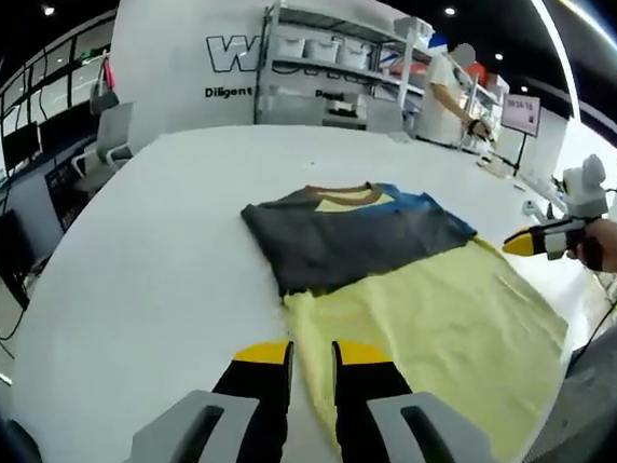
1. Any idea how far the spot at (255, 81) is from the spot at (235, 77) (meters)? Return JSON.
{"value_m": 0.229}
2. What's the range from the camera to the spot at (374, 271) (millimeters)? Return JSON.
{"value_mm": 222}
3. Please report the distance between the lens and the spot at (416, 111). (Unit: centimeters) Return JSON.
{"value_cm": 291.8}
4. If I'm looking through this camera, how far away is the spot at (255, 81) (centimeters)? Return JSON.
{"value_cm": 211.5}
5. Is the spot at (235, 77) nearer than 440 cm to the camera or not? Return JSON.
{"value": true}
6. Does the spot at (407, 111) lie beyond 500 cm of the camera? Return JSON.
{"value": false}
